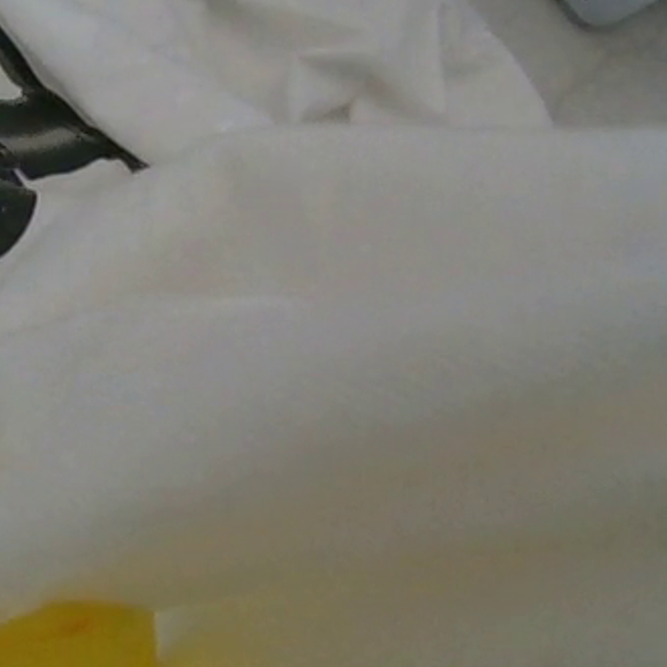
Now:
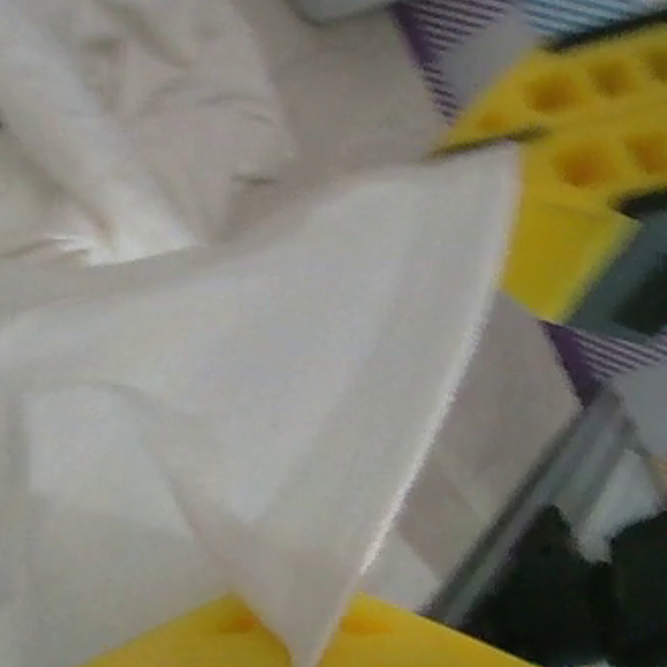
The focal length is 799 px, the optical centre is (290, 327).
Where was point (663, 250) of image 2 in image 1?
out of view
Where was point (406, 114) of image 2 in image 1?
out of view
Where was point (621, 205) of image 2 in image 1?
out of view
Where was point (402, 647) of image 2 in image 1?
on the gripper
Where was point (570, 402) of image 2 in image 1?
out of view
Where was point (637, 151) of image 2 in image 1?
out of view
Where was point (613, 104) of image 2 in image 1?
out of view
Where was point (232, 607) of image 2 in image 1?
on the gripper
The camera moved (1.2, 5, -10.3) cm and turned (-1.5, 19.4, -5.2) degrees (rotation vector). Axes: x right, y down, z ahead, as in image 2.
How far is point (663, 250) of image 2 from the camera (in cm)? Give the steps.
In image 1: out of view, so can't triangulate
Depth ≈ 15.1 cm
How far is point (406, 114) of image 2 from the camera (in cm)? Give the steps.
In image 1: out of view, so can't triangulate
Depth ≈ 64.7 cm
